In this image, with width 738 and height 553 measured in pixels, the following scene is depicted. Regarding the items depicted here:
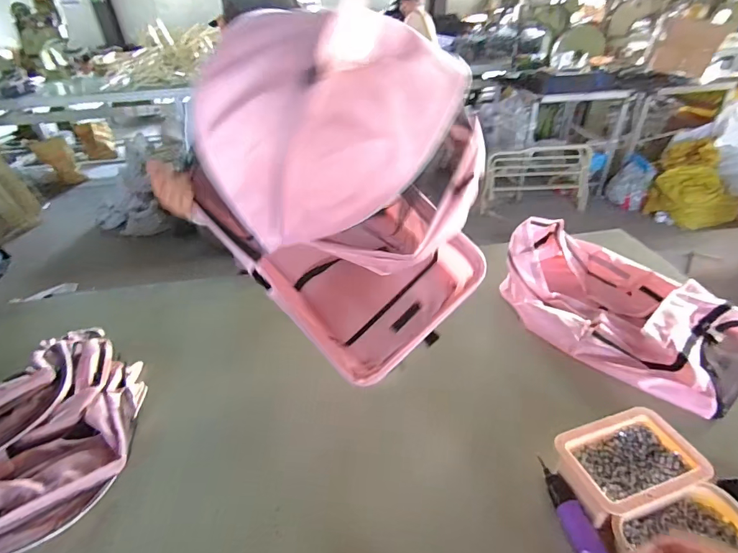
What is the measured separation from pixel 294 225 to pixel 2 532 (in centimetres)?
66.7

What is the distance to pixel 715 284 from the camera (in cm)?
216.7

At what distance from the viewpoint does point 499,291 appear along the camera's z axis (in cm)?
118.1

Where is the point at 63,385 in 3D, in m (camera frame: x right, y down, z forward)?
(-0.630, 0.224, 0.814)

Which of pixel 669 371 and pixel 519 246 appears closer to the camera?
pixel 669 371

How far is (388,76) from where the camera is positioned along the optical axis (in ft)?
1.881

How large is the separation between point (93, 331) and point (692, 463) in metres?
1.350

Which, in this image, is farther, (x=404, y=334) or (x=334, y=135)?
(x=404, y=334)

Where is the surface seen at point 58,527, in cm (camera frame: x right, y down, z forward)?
(-53.1, 42.7, 67.5)

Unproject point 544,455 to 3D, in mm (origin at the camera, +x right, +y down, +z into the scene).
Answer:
(330, 337, 759)

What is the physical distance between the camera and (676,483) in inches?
24.26

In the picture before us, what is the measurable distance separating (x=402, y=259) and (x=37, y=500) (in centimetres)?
72.1

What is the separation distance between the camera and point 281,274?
0.923m

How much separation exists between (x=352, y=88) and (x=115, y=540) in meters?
0.849

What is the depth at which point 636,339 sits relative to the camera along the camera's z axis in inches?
37.85

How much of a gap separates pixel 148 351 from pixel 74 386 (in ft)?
1.283

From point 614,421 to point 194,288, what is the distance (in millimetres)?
1219

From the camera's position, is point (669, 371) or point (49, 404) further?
point (669, 371)

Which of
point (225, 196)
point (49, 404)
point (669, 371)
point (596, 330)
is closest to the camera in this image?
point (225, 196)

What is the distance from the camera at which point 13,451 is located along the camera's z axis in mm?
698

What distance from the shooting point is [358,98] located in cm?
56.2

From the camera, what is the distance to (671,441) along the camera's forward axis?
69.4 centimetres

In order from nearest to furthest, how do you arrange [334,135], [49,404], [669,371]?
1. [334,135]
2. [49,404]
3. [669,371]
